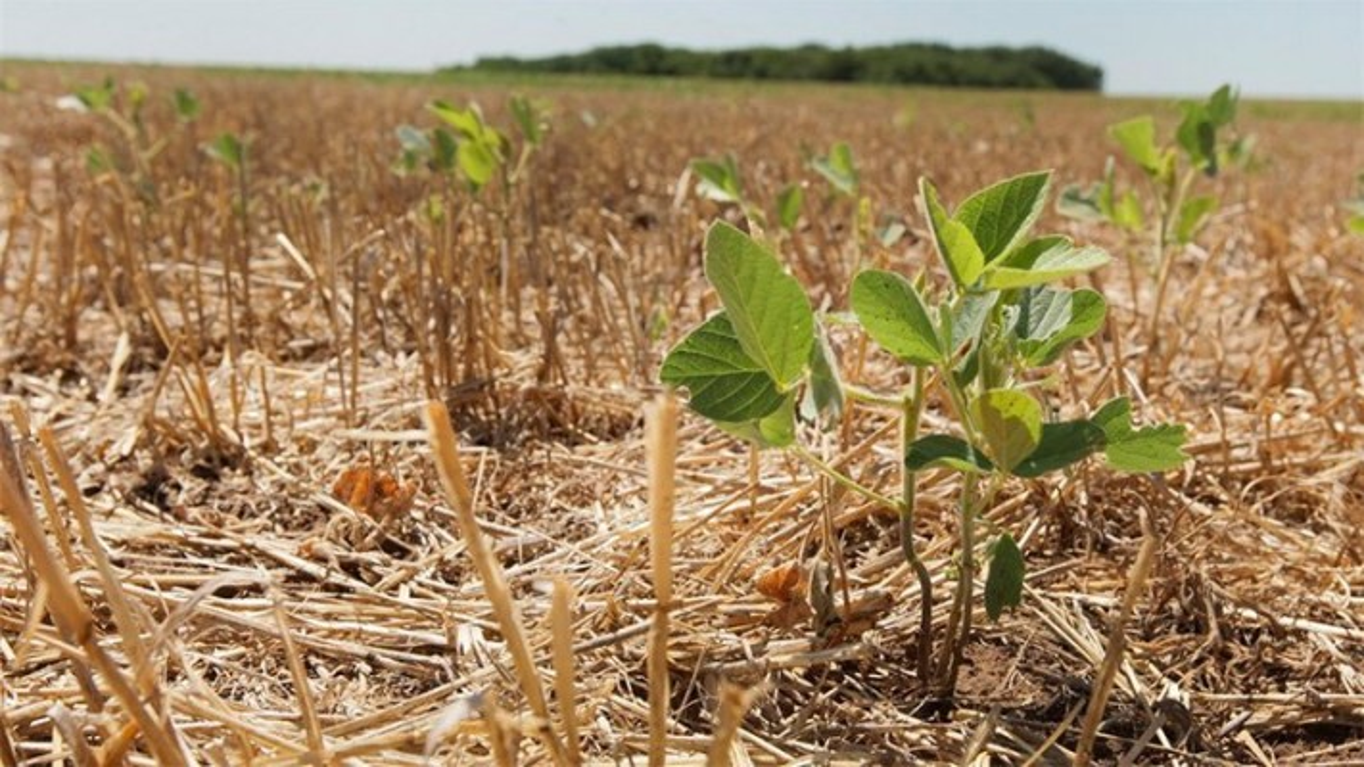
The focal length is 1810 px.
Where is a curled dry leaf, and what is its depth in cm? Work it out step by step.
Position in the image: (373, 491)
Endpoints: (332, 484), (411, 503)
Size in the image = √((411 − 332)² + (503 − 484)²) = 81 px
Real size ≈ 4.3 cm
Depth = focal length × real size ÷ size in the image = 1810 × 4.3 ÷ 81 = 96.1 cm
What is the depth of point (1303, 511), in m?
1.005
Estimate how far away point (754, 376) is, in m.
0.698
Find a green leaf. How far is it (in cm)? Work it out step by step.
Position in the image: (760, 303)
Endpoints: (716, 223), (800, 374)
Size in the image = √((800 − 716)² + (374 − 223)²) = 173 px
Real size ≈ 6.4 cm
Depth = focal length × real size ÷ size in the image = 1810 × 6.4 ÷ 173 = 67.0 cm
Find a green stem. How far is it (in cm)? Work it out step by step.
Position in the image: (908, 530)
Endpoints: (916, 369), (923, 683)
Size in the image = √((923 − 916)² + (683 − 369)²) = 314 px
Real size ≈ 12.5 cm
Depth = focal length × real size ÷ size in the image = 1810 × 12.5 ÷ 314 = 72.1 cm
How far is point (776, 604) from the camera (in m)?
0.809
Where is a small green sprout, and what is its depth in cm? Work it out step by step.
Position in the image: (937, 357)
Endpoints: (706, 277), (1171, 468)
Size in the image = √((1171 − 706)² + (468 − 277)²) = 503 px
Real size ≈ 19.3 cm
Depth = focal length × real size ÷ size in the image = 1810 × 19.3 ÷ 503 = 69.4 cm
